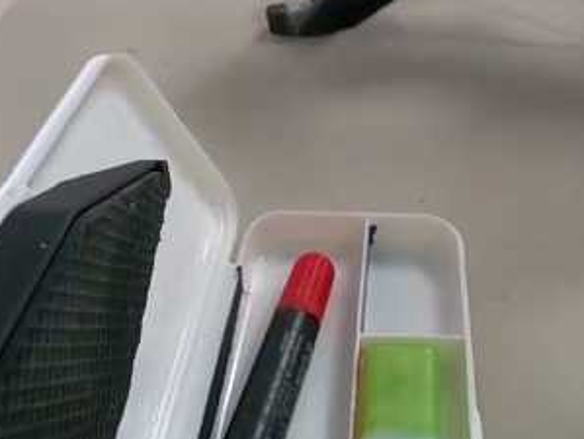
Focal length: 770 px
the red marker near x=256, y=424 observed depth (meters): 0.24
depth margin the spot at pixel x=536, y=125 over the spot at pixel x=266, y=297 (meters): 0.07
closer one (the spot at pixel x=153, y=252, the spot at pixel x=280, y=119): spot at pixel x=153, y=252
